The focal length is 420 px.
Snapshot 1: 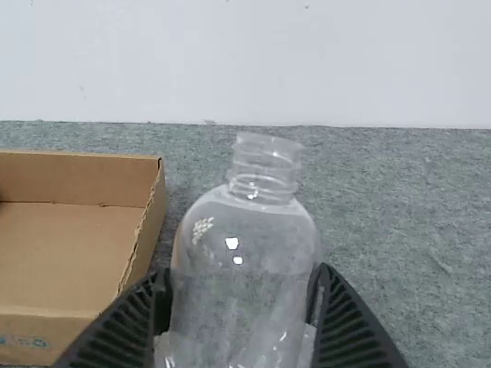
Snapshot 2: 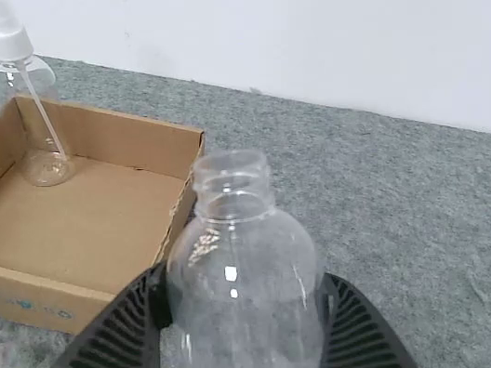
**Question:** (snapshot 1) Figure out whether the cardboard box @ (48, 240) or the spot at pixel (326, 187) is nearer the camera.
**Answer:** cardboard box @ (48, 240)

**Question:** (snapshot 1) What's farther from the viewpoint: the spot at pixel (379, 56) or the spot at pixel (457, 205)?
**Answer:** spot at pixel (379, 56)

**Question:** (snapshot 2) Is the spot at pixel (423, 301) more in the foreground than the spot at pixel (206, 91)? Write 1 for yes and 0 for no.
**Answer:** 1

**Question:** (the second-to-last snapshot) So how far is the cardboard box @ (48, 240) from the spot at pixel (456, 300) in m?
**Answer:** 0.315

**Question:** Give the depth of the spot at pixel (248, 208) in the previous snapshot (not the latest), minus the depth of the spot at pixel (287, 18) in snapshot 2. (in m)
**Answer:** -0.295

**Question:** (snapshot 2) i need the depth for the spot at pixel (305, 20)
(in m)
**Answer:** 0.420

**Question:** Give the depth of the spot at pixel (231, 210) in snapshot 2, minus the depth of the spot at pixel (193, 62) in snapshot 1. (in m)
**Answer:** -0.342

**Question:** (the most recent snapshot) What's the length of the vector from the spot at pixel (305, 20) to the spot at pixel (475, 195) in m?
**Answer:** 0.237

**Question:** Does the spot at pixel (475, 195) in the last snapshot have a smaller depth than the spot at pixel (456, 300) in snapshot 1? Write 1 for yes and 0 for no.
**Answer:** 0

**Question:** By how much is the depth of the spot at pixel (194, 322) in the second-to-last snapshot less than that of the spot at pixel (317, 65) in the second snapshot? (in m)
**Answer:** 0.330

